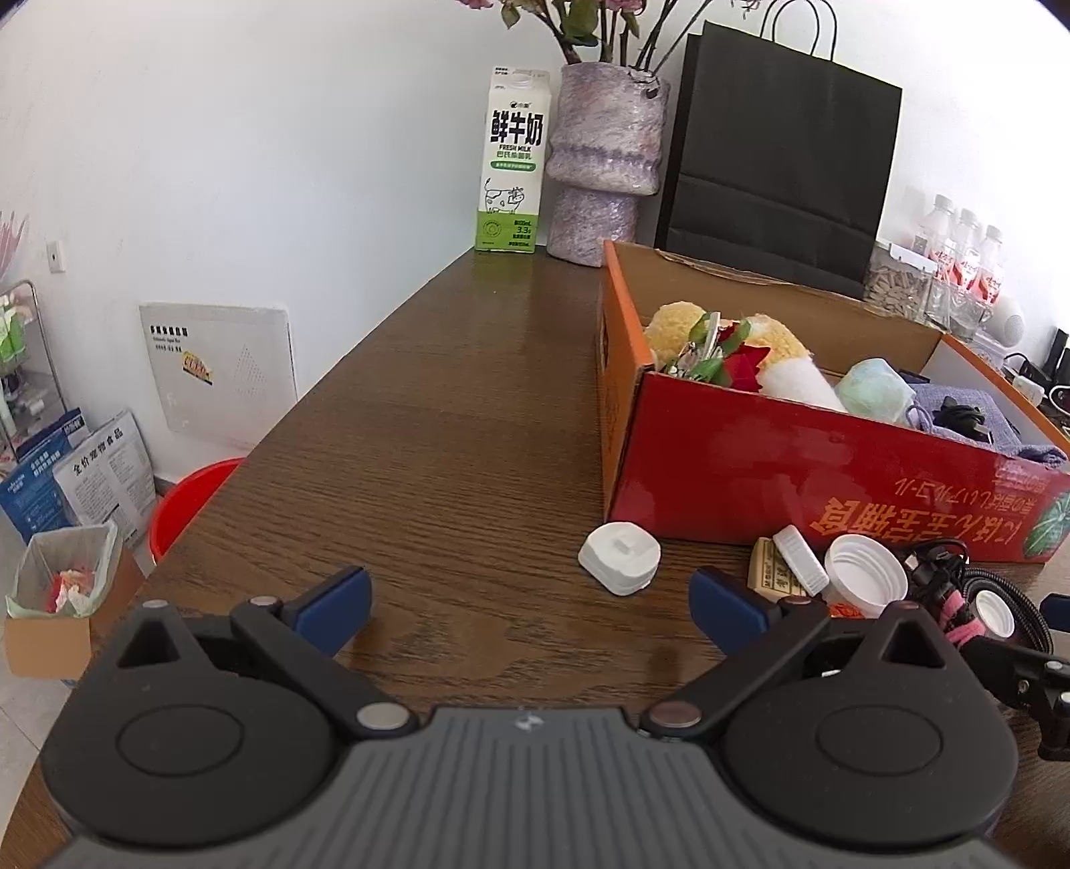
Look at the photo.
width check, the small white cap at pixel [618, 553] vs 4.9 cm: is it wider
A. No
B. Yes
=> A.
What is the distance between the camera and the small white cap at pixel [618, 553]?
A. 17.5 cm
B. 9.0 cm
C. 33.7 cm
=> A.
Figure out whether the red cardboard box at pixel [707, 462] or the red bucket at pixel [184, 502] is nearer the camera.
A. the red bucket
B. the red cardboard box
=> B.
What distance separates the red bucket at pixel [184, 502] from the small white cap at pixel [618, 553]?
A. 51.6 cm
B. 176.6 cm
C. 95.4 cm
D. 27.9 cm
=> C.
